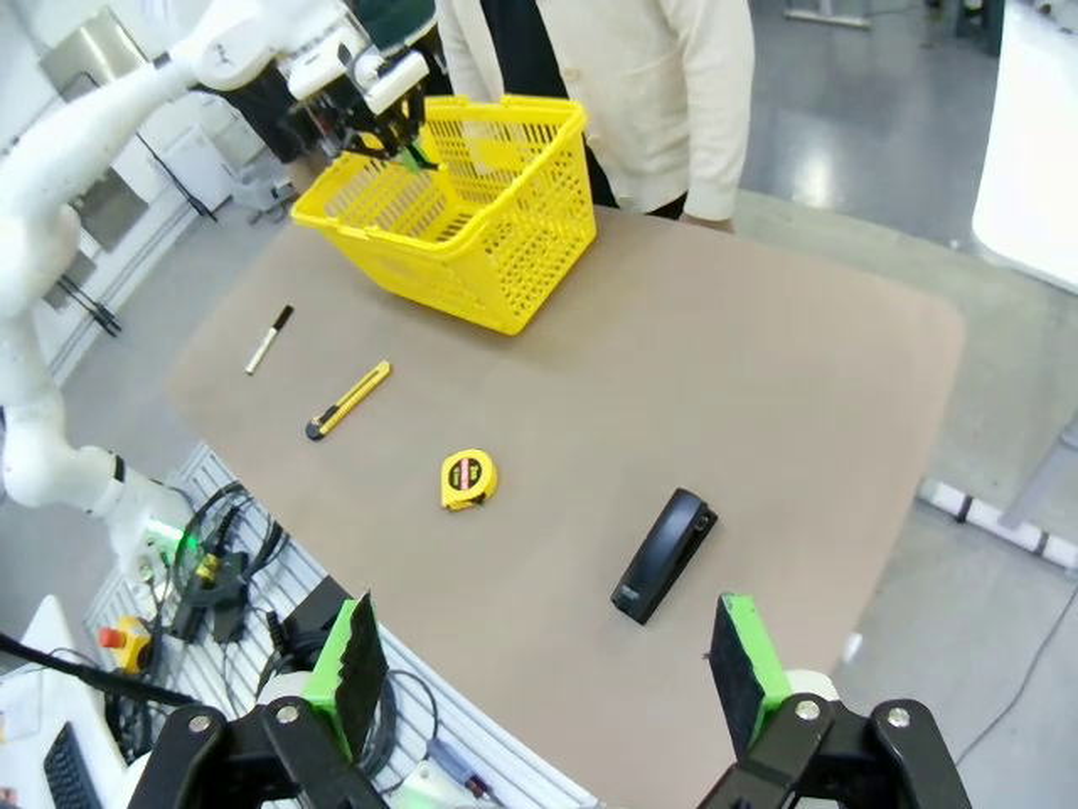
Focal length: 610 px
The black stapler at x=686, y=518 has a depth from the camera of 0.490 meters.
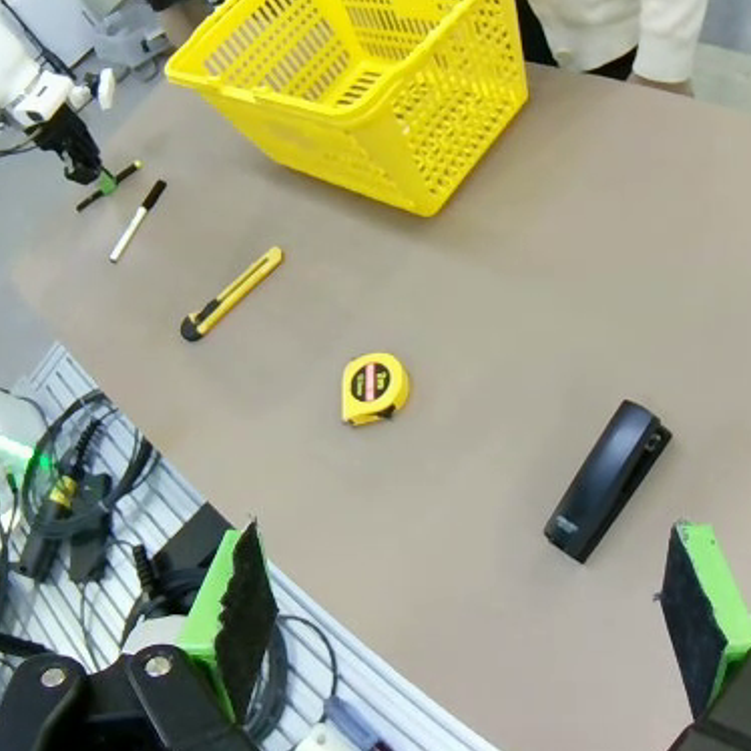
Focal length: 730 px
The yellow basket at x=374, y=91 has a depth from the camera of 0.563 meters.
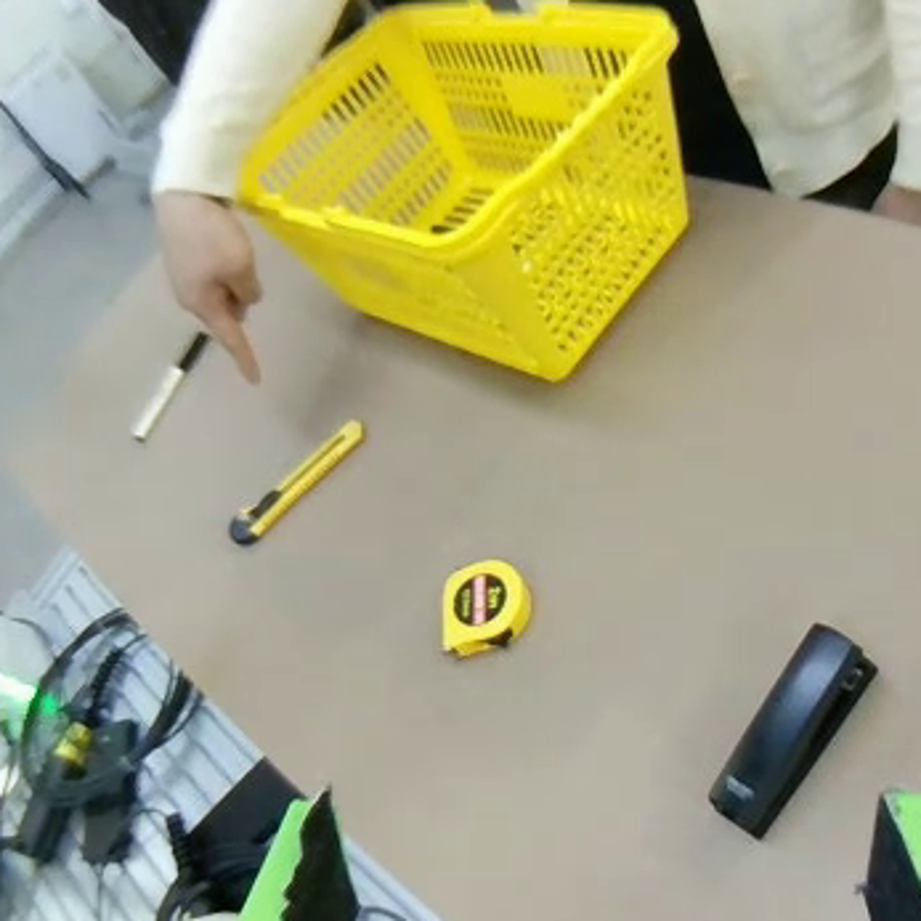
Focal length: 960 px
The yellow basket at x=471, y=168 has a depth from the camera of 0.907 meters.
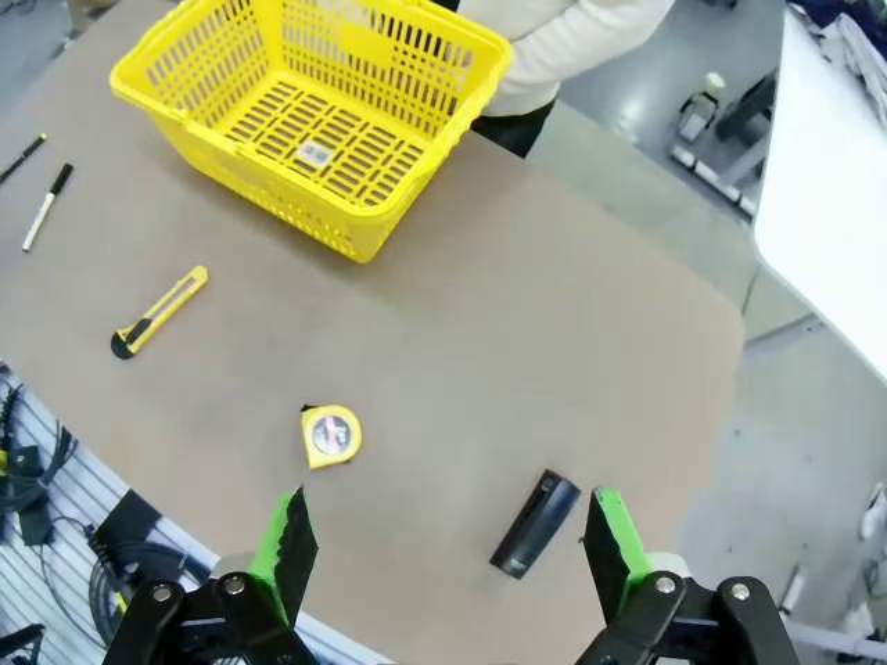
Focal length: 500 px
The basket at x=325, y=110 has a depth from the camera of 0.598 meters.
